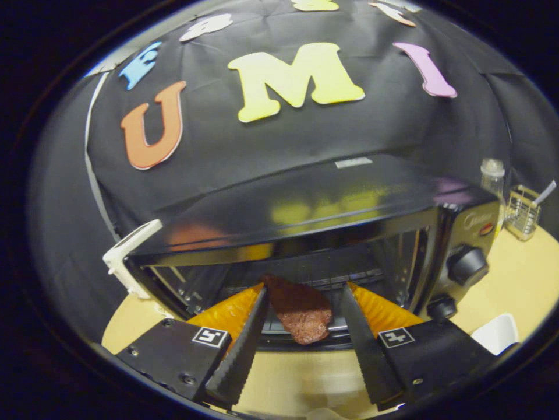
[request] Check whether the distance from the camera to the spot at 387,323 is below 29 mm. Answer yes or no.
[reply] no
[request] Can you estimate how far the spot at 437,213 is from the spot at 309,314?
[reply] 18.0 cm
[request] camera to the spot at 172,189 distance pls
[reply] 52.9 cm
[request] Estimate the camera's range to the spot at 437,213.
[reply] 7.4 cm
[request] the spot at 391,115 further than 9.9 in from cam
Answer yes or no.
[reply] yes
